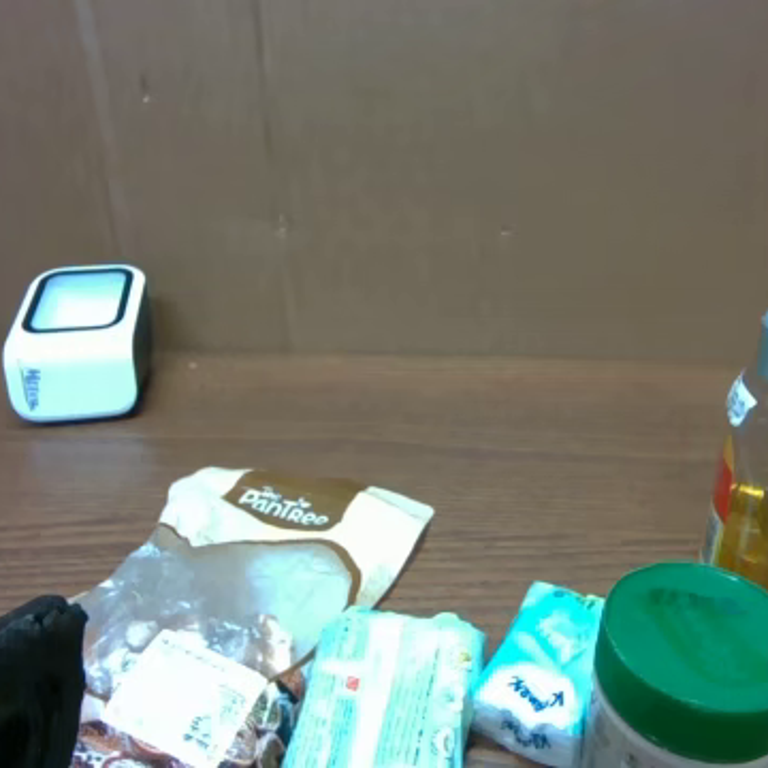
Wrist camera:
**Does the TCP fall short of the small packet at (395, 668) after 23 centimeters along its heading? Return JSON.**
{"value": false}

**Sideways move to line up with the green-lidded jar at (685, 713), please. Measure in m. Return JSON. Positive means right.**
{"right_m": 0.071}

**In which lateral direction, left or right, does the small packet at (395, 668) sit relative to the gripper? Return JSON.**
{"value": "left"}

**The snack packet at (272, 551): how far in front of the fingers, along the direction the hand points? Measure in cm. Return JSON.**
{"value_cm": 21.4}

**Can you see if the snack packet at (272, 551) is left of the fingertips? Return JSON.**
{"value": true}

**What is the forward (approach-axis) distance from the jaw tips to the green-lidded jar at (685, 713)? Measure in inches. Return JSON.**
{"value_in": 2.8}

